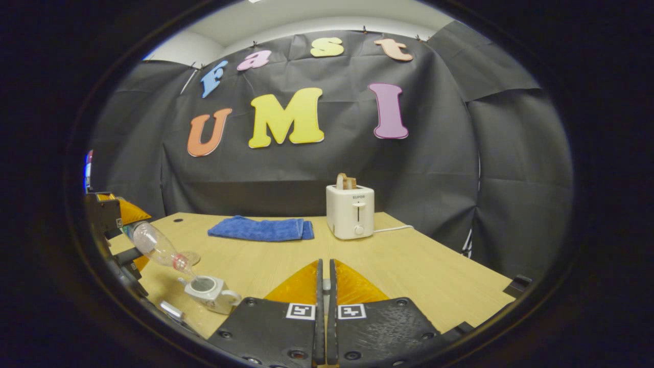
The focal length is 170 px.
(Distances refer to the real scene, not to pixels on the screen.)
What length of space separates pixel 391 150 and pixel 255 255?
25.74 inches

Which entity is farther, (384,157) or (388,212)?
(388,212)

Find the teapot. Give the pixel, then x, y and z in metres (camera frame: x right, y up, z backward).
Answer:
(209,292), at (-0.142, -0.132, -0.140)

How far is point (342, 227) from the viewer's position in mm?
475

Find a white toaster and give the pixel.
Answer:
(350, 211)

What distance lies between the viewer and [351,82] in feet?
1.955

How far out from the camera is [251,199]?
0.747 m

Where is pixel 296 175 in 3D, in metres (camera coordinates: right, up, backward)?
(-0.114, 0.117, -0.699)

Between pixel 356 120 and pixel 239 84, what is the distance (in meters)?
0.719

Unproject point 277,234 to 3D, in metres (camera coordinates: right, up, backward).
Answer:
(-0.146, -0.126, -0.511)

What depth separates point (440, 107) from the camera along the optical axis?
0.533 meters

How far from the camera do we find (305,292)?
0.088 m

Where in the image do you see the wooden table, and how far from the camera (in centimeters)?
[409, 266], 30.1 centimeters

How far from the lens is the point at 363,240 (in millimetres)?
467

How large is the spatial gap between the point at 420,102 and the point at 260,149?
0.778m

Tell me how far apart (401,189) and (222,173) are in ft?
2.777

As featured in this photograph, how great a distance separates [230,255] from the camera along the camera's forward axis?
1.208 feet

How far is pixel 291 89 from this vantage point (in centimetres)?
63.1

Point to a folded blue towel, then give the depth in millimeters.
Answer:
(260, 228), 547 millimeters

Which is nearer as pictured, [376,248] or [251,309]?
[251,309]

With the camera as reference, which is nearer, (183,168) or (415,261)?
(415,261)

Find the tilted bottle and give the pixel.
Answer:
[155,248]
